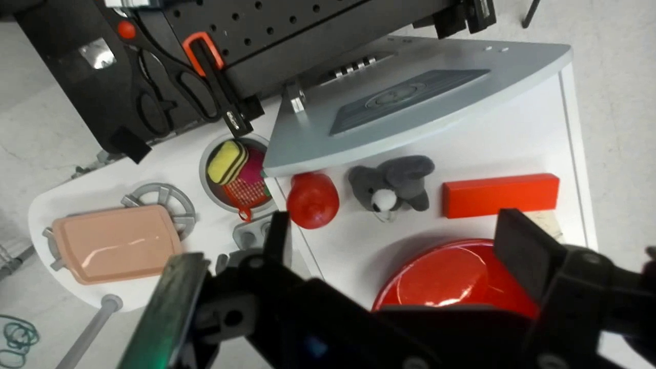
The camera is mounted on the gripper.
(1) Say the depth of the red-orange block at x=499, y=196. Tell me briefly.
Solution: About 31.2 cm from the camera.
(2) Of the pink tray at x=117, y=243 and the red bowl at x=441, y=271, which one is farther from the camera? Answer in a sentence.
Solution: I think the pink tray.
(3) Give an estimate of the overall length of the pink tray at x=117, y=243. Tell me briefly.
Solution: Maybe 23.2 cm.
